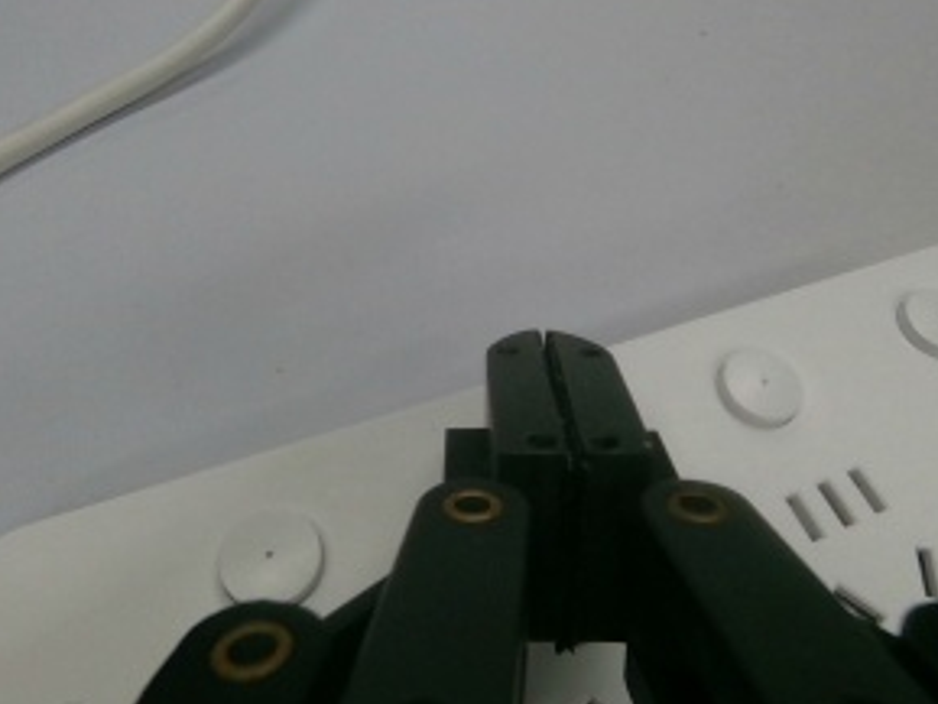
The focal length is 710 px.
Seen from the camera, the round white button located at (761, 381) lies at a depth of 12 centimeters.
